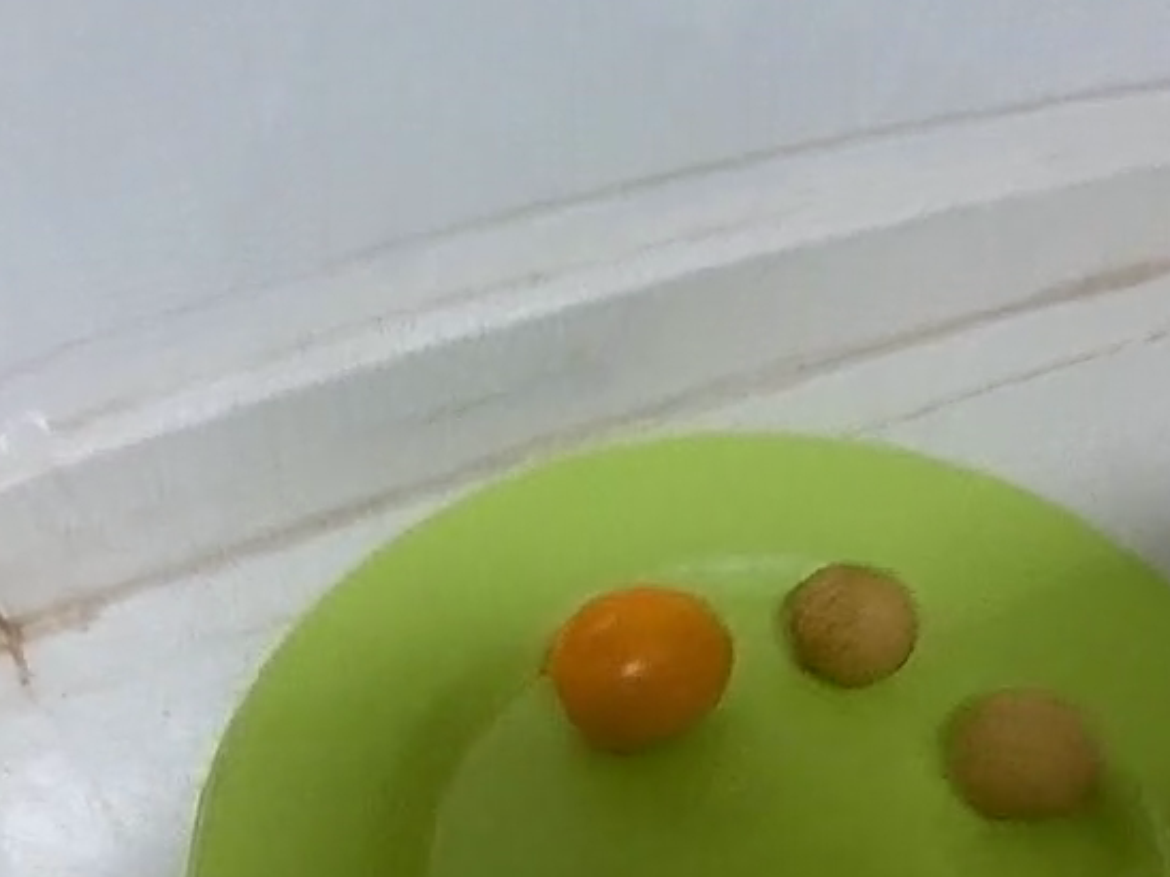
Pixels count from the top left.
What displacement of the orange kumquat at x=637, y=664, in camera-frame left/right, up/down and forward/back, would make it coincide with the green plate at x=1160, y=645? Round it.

Right 0.11 m; up 0.00 m; forward 0.01 m.

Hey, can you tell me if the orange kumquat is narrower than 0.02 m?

No.

